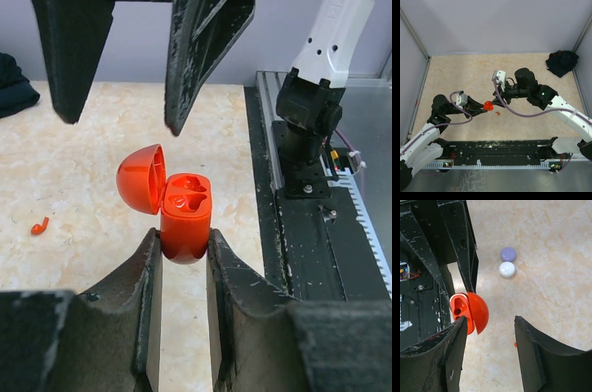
Input: Estimate depth: the orange-red charging case located at [184, 217].
Output: ~0.117 metres
Input: Estimate how far from the lens point [144, 270] is.
Output: ~0.097 metres
Input: which one is more distant point [327, 285] or point [182, 366]
Output: point [327, 285]
Input: In this photo, does point [149, 180] lie less than 0.2 metres from the point the shot was taken from?
Output: yes
Input: From the camera's point of view, is point [234, 19] more than 0.3 metres away?
Output: no
